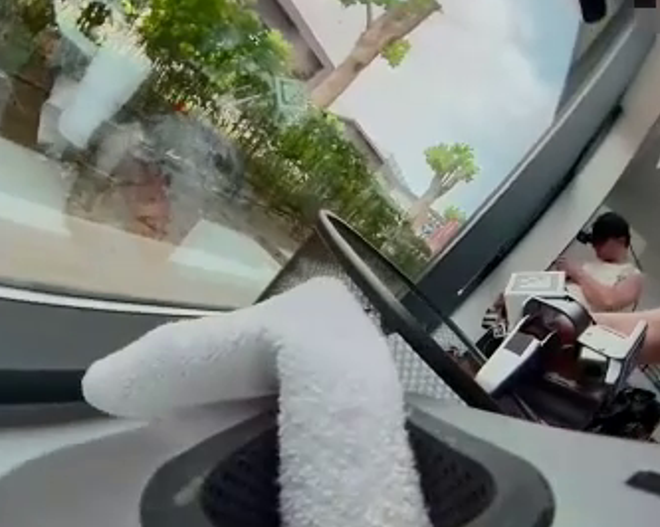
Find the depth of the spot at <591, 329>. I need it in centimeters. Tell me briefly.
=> 22.5cm.
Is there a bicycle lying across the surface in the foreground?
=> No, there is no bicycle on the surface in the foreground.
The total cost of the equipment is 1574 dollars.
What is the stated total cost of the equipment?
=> 1574 dollars
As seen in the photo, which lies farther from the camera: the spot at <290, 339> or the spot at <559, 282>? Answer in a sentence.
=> The spot at <559, 282> lies farther out.
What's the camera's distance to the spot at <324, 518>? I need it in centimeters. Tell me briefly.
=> Somewhere near 6.4cm.
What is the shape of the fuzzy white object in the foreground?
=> Bent, with a rounded end
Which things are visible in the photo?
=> The photo shows a fuzzy white object, a dark-rimmed mesh container, a window, trees and shrubs outside, a person in a dark cap, and several pale, box-like items.
